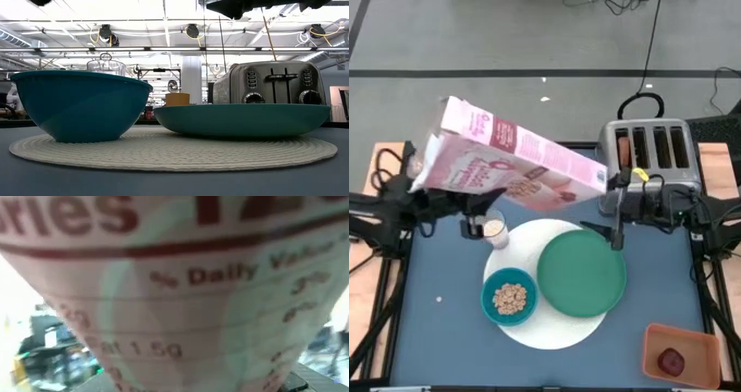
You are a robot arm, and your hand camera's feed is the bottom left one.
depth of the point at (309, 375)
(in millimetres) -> That's 85 mm.
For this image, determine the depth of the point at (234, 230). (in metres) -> Estimated at 0.043 m.
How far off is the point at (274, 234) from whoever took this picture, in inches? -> Estimated at 1.7 in.
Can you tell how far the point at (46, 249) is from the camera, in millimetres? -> Estimated at 47 mm.
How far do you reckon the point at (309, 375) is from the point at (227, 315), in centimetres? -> Roughly 5.1 cm.
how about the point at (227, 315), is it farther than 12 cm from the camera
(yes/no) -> No
